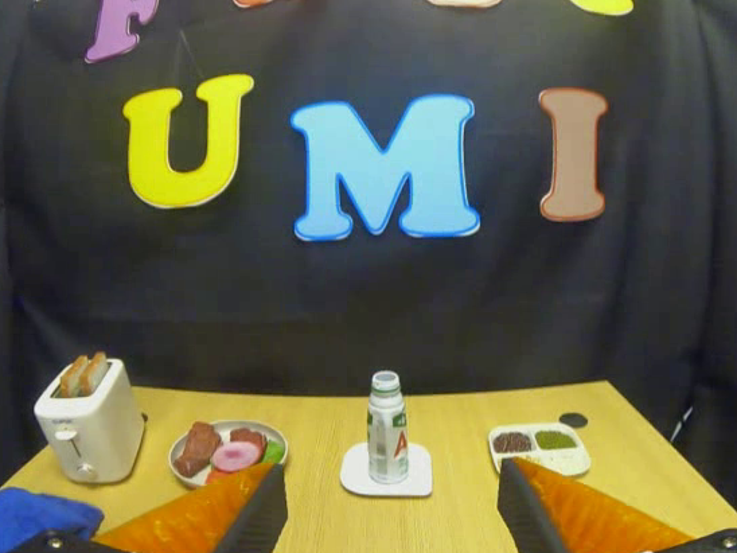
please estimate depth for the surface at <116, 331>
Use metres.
0.873
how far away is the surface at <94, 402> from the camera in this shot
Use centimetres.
54.8
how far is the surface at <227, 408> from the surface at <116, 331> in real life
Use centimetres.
33.0
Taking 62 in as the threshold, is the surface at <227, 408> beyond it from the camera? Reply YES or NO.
NO
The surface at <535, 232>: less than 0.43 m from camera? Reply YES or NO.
NO
